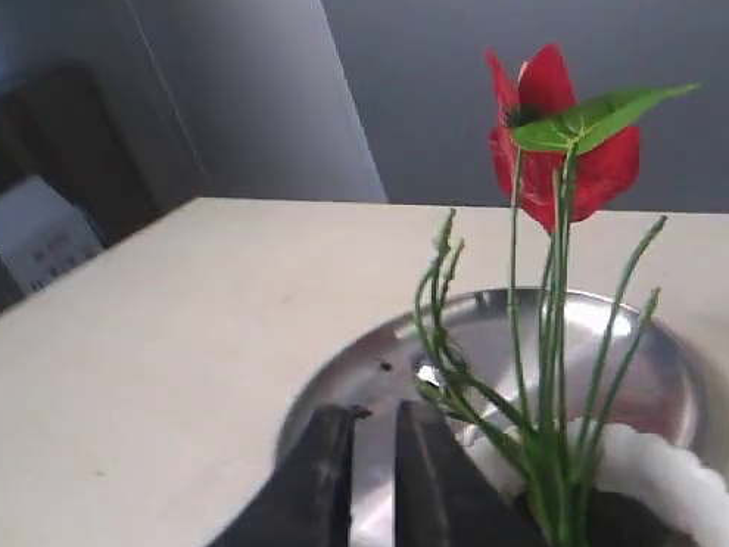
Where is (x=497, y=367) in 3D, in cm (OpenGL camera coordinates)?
(9.3, -6.6, -50.9)

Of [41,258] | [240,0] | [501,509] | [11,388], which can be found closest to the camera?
[501,509]

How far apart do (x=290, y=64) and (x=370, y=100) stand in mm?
242

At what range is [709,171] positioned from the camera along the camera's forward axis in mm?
780

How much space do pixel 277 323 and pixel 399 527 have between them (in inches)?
23.01

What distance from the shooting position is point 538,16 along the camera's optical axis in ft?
2.63

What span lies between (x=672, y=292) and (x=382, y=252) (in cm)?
30.7

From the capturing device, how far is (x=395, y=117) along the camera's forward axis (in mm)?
989

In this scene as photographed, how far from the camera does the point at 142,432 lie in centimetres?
58.5

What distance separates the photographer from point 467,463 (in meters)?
0.10

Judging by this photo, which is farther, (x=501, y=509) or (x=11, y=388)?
(x=11, y=388)

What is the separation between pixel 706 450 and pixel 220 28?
1.07 meters

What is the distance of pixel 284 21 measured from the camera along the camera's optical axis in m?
1.14

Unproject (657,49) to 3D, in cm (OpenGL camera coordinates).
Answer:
(30.2, 23.1, -74.6)

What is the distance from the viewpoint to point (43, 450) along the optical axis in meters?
0.61

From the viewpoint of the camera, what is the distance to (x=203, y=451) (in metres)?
0.54

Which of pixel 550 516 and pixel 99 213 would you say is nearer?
pixel 550 516
